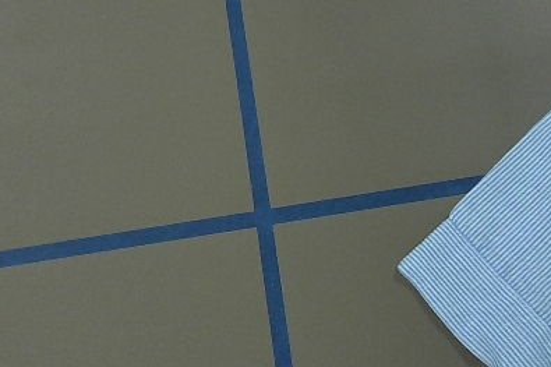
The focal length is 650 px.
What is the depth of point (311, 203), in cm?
40.0
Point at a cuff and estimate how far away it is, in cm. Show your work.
Location: (477, 304)
Opposite edges: (464, 343), (517, 294)
Apparent size = sqrt((517 - 464)^2 + (343 - 294)^2) = 72 px
Actual size ≈ 4.3 cm
Distance = focal length * actual size / apparent size = 650 * 4.3 / 72 = 38.8 cm
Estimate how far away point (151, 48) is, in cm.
42.1
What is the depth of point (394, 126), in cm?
41.3
